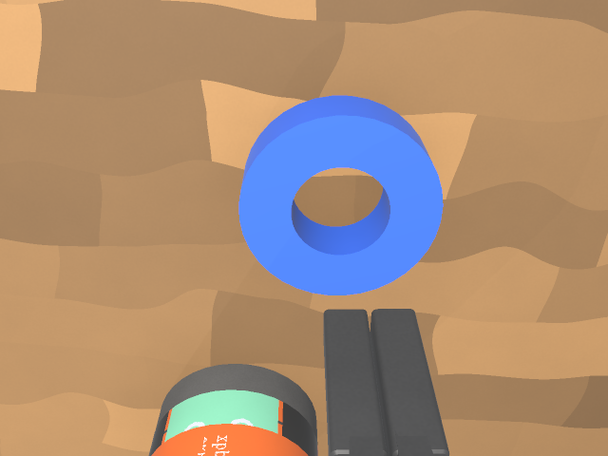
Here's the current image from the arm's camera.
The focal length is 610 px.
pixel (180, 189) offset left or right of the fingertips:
left by 5.8 cm
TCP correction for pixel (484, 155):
right by 4.7 cm, up by 0.3 cm
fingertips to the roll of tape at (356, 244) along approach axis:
6.7 cm
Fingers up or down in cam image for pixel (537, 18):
up
